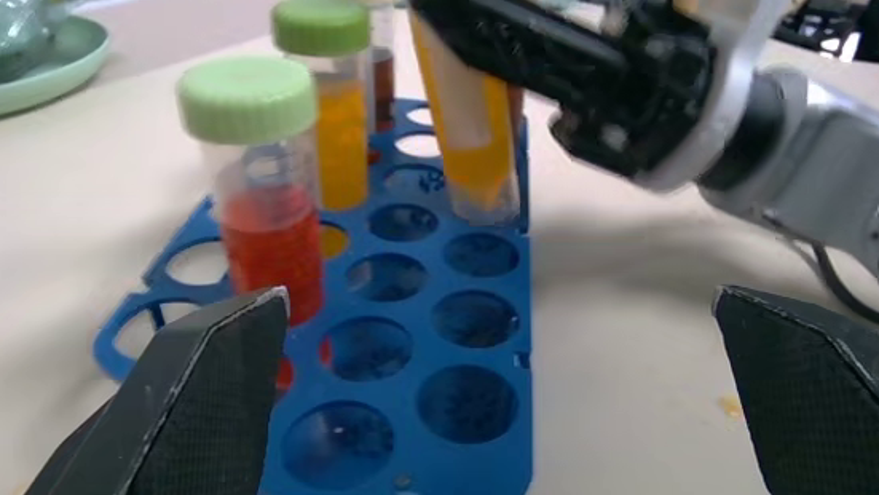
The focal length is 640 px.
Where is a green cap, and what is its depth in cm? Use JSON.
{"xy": [249, 99], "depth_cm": 15.8}
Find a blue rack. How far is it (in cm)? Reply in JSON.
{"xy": [399, 471], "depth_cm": 15.3}
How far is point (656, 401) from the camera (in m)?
0.226
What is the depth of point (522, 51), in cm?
19.8
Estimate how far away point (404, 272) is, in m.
0.229
